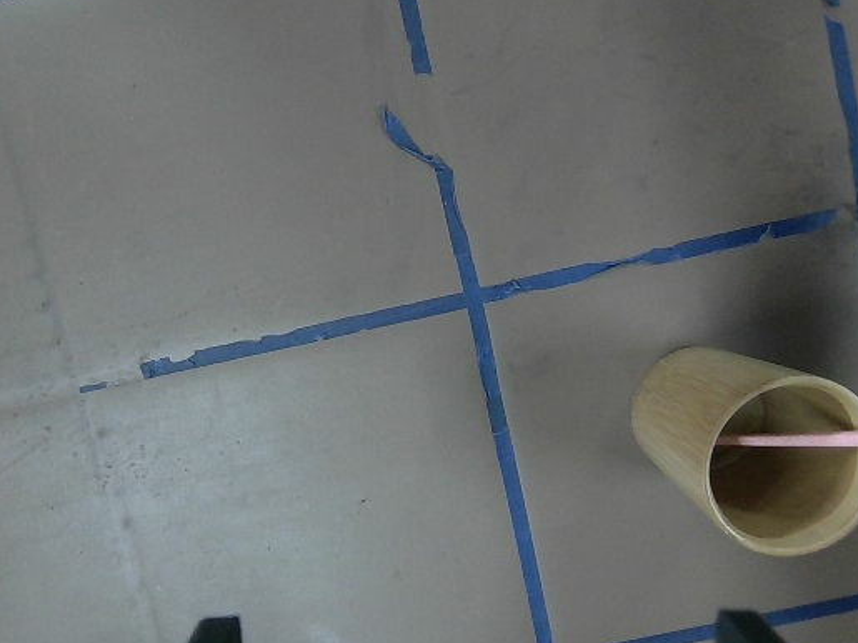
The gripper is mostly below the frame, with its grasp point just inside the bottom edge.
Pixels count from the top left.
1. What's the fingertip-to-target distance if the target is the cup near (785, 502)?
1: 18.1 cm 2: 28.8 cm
2: 28.8 cm
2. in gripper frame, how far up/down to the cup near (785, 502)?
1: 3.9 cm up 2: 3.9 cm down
2: 3.9 cm down
